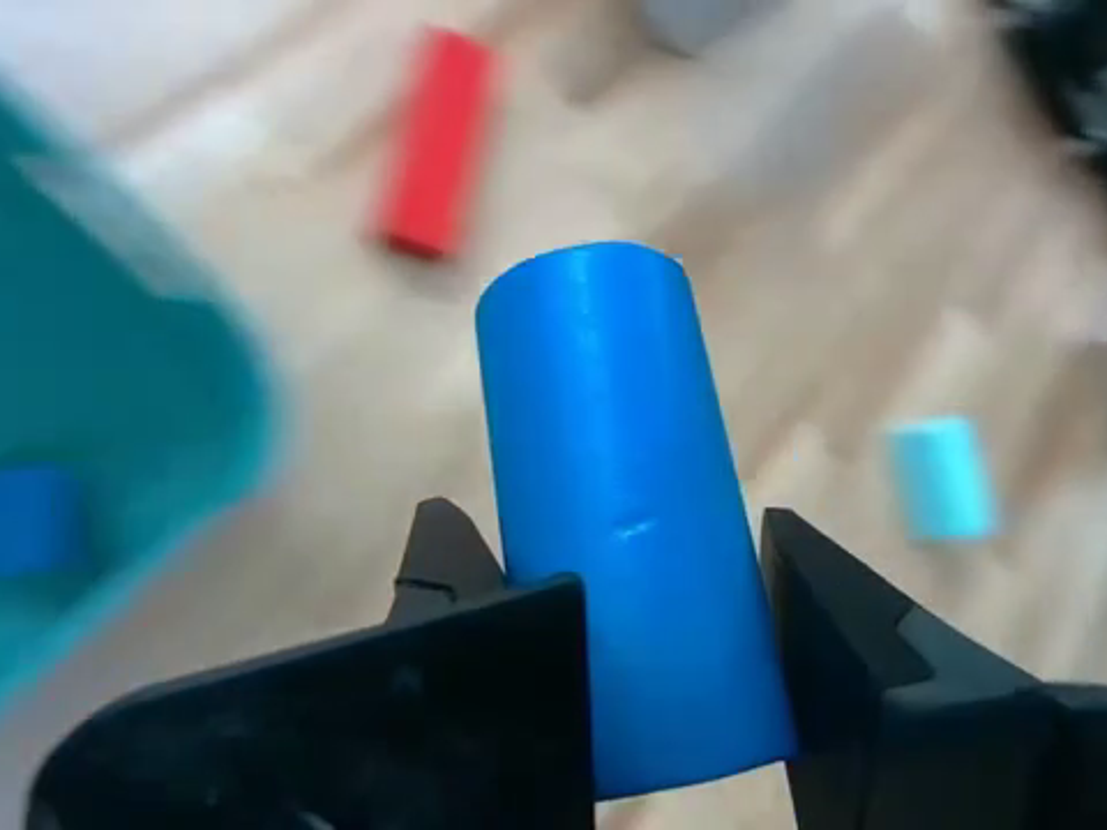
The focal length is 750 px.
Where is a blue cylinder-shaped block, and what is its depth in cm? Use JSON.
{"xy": [628, 536], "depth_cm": 8.1}
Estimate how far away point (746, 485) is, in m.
0.362
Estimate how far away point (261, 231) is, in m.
0.266
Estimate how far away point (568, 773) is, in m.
0.067
